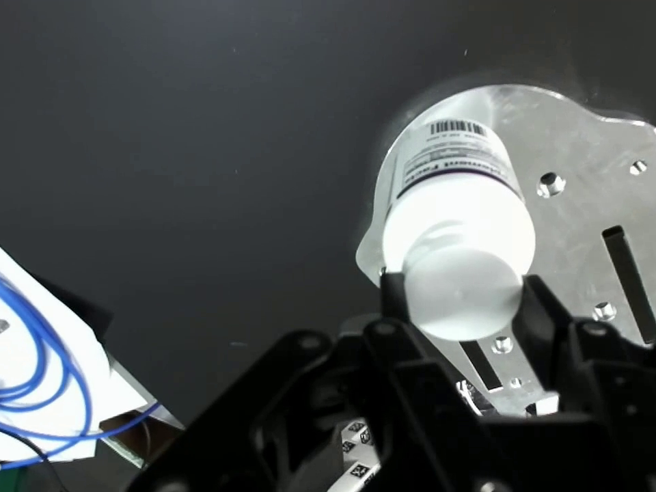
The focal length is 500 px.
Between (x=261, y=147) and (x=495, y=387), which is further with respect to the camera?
(x=495, y=387)

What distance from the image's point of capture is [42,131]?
13.72 inches

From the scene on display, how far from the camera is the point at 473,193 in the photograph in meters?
0.162

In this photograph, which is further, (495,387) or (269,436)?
(495,387)

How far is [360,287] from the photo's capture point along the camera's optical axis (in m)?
0.363

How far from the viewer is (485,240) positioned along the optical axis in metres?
0.154

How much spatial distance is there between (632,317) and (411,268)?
233 millimetres

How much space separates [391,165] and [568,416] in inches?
8.42

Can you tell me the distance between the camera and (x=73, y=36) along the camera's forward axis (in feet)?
1.023

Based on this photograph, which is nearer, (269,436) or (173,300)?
(269,436)

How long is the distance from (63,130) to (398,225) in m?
0.270

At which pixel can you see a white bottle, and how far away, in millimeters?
(460, 221), 160 millimeters

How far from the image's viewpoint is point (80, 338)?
1.471 ft

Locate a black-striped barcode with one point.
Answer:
(458, 127)

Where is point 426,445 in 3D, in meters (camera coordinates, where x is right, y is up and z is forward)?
(0.016, -0.032, 0.078)

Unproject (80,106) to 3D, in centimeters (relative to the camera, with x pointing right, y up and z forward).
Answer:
(-15.6, 8.9, 33.4)

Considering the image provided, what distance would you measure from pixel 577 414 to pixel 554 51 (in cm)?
22.3

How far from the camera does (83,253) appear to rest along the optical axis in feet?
1.300

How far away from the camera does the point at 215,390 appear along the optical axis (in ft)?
1.488
